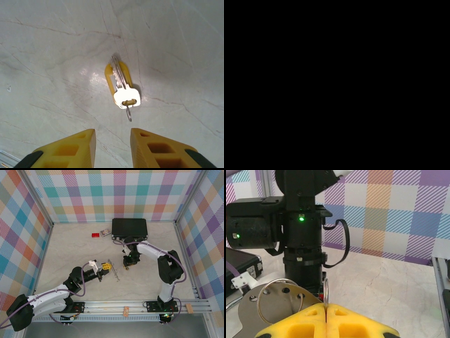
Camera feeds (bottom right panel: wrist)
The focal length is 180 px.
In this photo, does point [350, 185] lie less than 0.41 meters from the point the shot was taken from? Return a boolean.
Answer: False
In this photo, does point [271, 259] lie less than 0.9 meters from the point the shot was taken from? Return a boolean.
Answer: True
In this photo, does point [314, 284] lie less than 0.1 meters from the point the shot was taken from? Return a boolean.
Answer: False
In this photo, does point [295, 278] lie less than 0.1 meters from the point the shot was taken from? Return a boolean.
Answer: False
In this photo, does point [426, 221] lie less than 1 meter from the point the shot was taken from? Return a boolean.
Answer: True
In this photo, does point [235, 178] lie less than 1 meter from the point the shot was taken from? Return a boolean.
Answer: True
